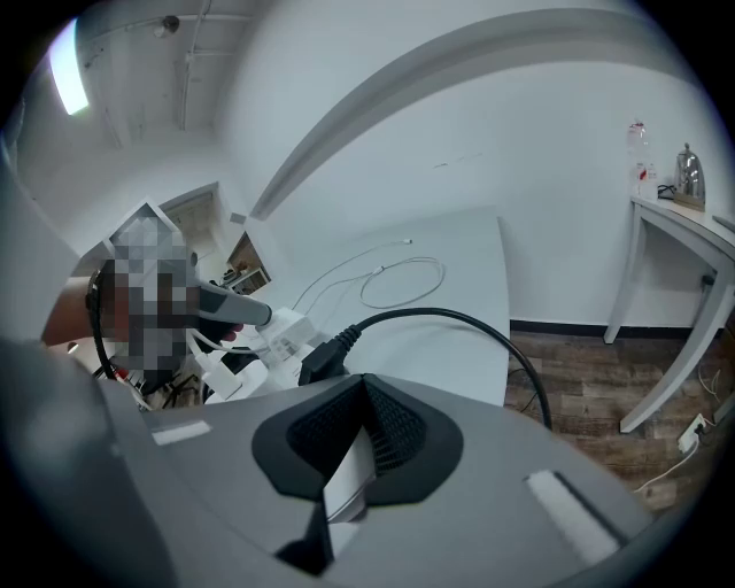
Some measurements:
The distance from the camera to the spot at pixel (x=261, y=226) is 84 inches.
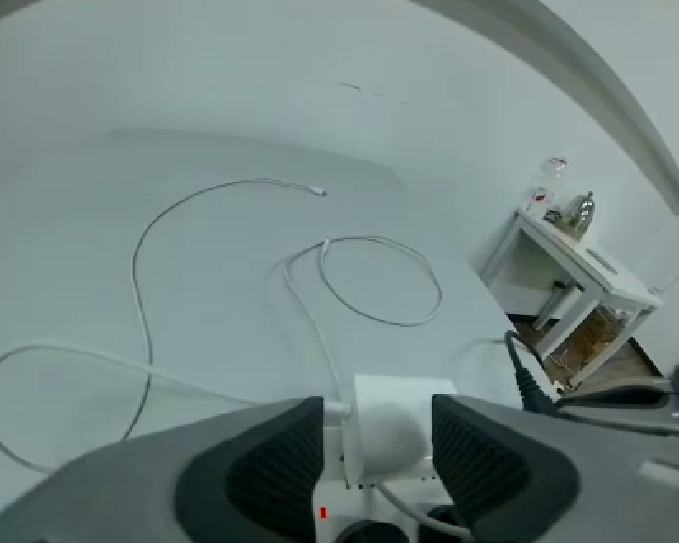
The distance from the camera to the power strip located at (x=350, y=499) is 5 inches.
